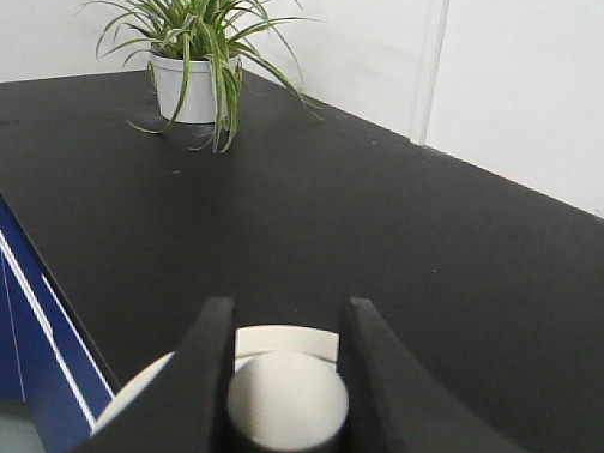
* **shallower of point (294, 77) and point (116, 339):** point (116, 339)
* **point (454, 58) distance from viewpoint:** 106 cm
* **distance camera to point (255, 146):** 107 cm
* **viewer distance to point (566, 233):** 86 cm
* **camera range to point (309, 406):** 11 cm
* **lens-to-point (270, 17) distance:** 145 cm
